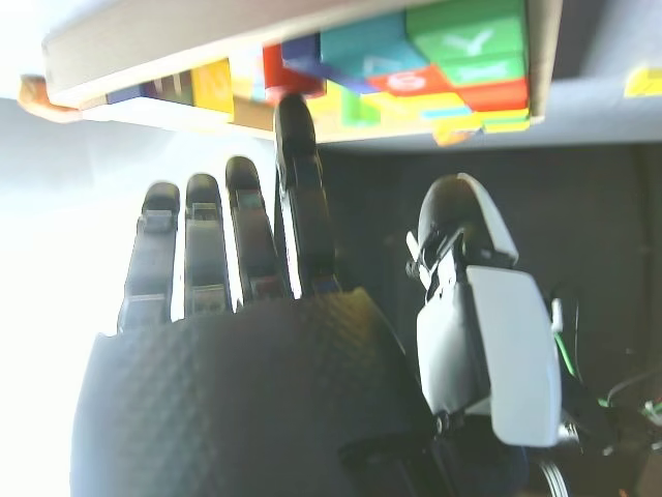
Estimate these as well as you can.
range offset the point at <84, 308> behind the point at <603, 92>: 129 millimetres
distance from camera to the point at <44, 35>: 170 millimetres
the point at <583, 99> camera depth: 311 millimetres
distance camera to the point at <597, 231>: 679 millimetres
